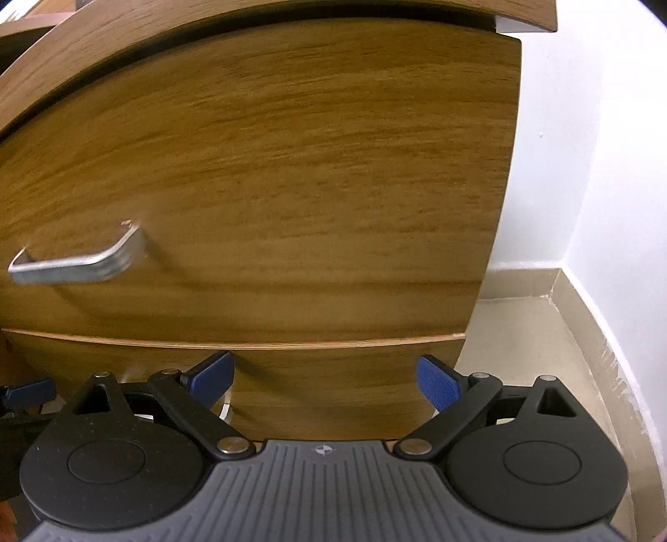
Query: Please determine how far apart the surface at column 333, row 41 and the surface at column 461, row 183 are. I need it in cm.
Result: Just about 6.3 cm.
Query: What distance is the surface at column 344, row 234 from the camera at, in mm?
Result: Depth: 111 mm.
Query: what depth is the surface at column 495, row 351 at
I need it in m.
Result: Looks like 0.601 m.
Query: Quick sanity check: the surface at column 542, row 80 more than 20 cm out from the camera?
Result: Yes
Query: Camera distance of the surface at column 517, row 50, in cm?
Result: Depth: 6.3 cm.
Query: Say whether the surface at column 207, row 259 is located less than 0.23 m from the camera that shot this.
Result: Yes
